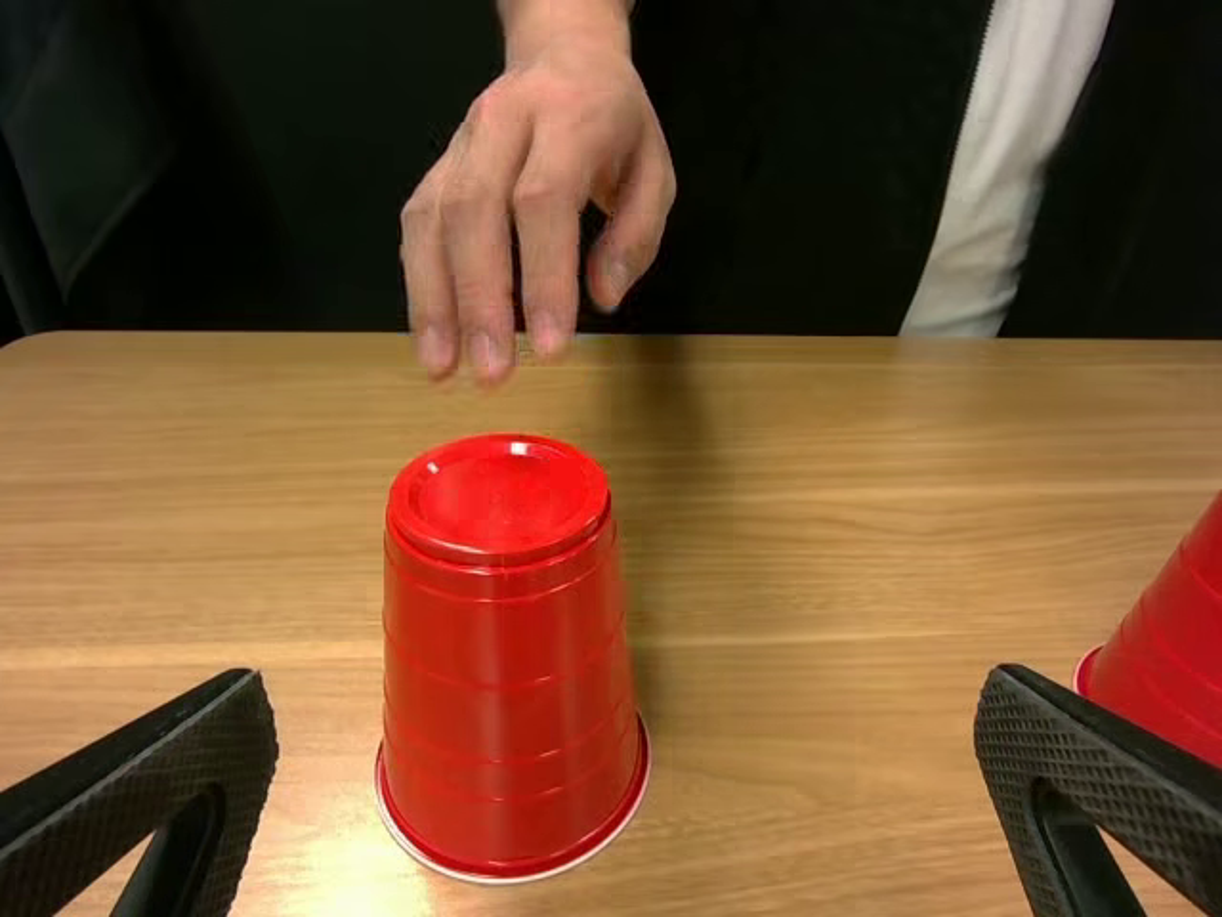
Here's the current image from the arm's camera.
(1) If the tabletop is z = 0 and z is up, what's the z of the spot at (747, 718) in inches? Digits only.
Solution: 0.0
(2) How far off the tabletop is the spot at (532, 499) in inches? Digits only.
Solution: 4.5
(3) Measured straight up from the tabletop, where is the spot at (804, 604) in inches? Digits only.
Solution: 0.0
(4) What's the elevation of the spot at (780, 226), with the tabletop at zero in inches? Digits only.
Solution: 3.2
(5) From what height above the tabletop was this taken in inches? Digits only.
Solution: 8.9
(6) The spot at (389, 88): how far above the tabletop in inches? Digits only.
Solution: 6.9
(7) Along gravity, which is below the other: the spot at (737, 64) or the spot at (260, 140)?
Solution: spot at (260, 140)
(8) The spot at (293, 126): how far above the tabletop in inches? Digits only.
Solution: 5.7
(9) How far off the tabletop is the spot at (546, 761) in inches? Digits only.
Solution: 1.8
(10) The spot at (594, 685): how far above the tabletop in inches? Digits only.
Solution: 2.5
